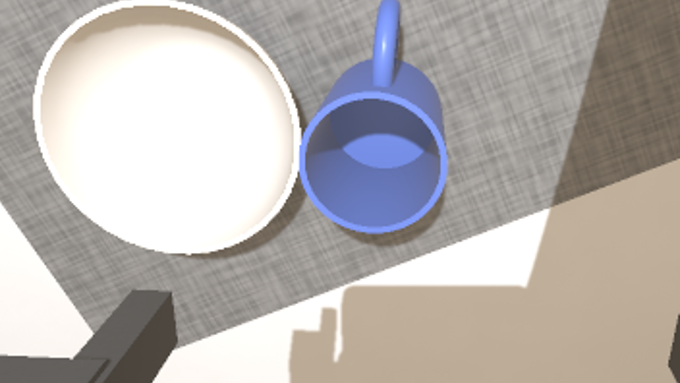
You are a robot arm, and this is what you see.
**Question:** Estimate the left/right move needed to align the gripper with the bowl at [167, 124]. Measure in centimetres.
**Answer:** left: 15cm

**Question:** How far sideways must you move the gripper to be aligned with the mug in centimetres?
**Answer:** left: 3cm

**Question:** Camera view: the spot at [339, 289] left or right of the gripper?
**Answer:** left

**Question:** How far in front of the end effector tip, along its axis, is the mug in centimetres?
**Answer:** 26cm

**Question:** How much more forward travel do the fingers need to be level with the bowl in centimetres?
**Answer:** 25cm

